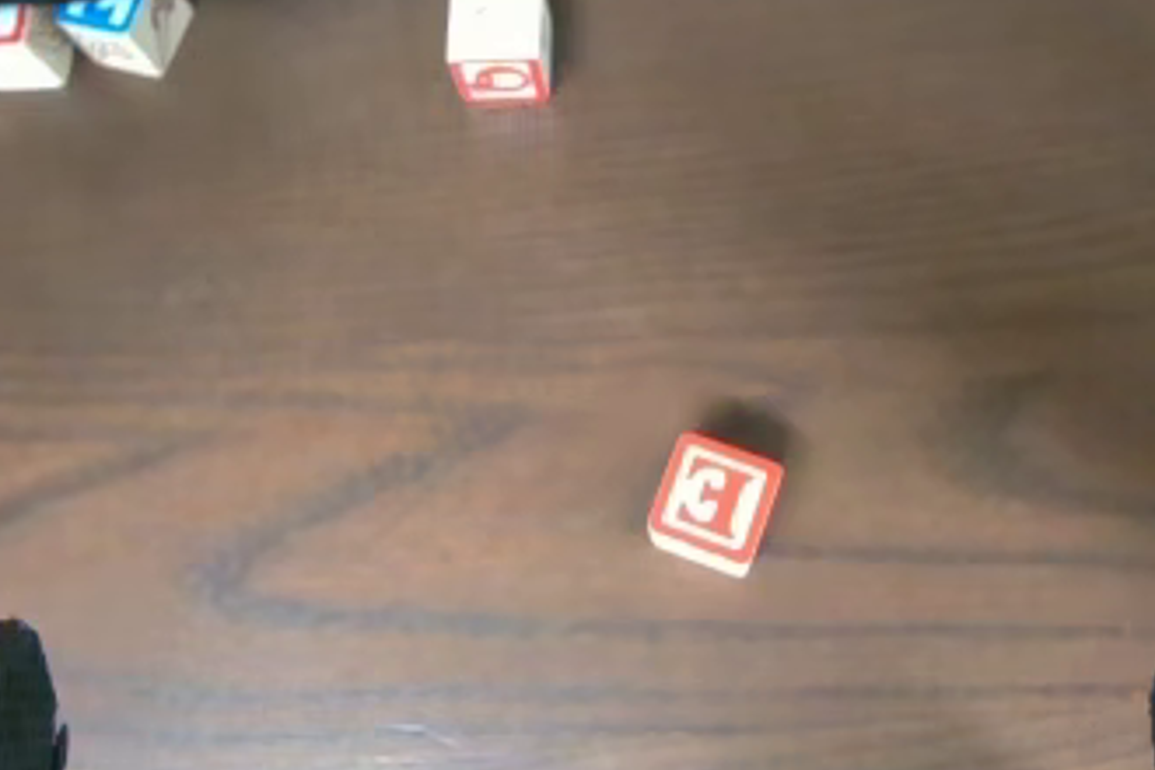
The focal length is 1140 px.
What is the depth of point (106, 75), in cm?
41.2
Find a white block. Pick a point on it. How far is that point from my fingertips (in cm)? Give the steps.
Where the fingertips would meet: at (585, 709), depth ≈ 9.5 cm
White block: at (127, 22), depth ≈ 38.2 cm
Forward = object depth - fingertip depth = 38.2 - 9.5 = 28.7 cm
Right of the fingertips ≈ -15.5 cm
Down from the fingertips ≈ -12.6 cm
Distance = √(forward² + right² + down²) = √(28.7² + (-15.5)² + (-12.6)²) = 35.0 cm
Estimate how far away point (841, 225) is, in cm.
36.6
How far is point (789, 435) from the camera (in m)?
0.346
